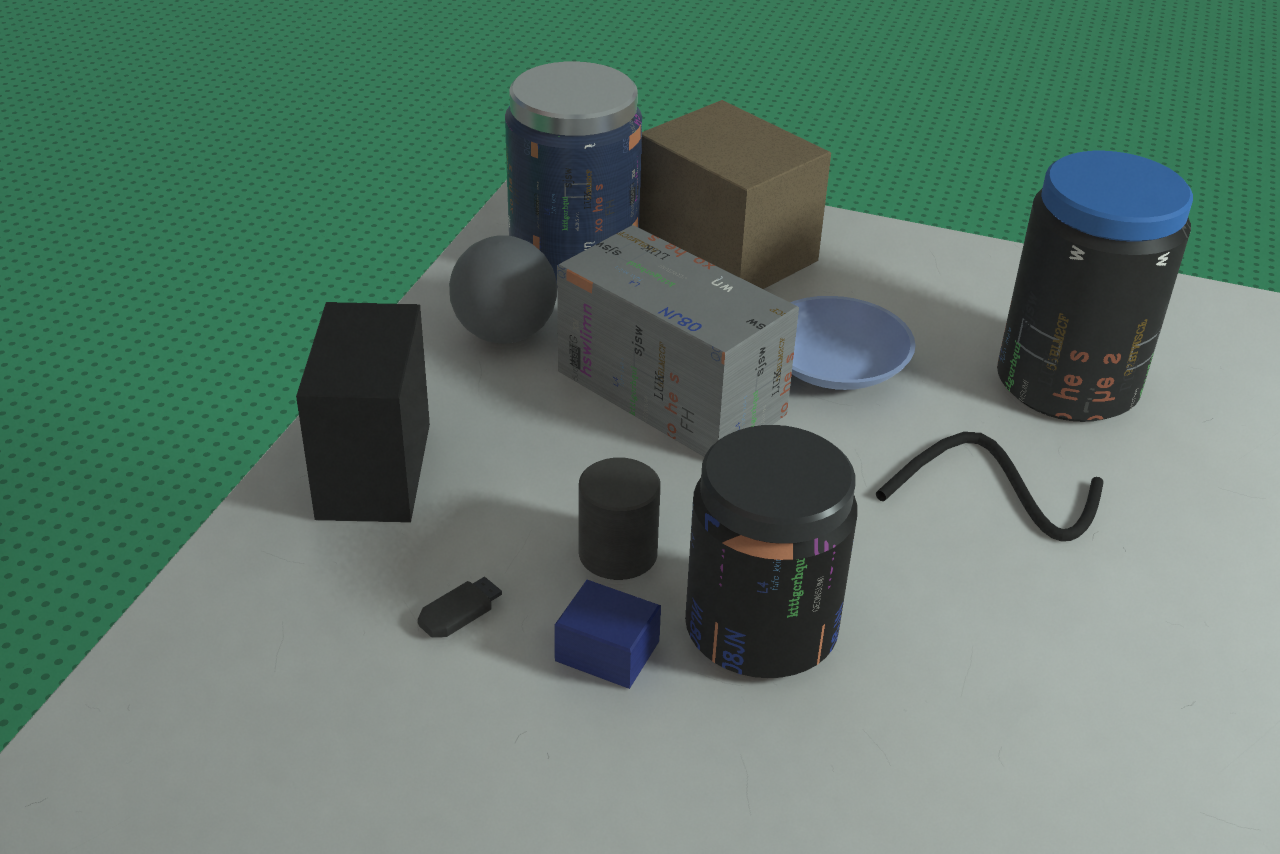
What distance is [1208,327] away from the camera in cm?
94.8

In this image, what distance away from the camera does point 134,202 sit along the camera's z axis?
273.4 centimetres

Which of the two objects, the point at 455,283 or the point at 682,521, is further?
the point at 455,283

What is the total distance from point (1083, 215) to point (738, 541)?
291 millimetres

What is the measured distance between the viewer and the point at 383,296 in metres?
2.506

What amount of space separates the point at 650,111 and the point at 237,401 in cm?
122.5

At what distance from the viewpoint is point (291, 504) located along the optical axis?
2.589 feet

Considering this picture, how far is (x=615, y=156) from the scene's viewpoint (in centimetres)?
90.7

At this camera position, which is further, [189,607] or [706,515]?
[189,607]

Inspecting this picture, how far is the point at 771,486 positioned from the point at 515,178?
360 millimetres

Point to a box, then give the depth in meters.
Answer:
(365, 412), 0.733 meters

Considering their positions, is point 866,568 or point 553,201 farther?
point 553,201

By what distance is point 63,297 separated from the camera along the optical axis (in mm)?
2478

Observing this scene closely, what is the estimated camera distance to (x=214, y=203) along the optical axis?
273.9 centimetres

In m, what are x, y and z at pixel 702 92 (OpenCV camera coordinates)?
(0.136, -0.729, 3.169)

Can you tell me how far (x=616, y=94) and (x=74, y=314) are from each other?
179.3cm

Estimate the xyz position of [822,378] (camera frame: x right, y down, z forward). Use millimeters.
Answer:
(108, -29, 857)

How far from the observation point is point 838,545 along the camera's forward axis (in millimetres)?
654
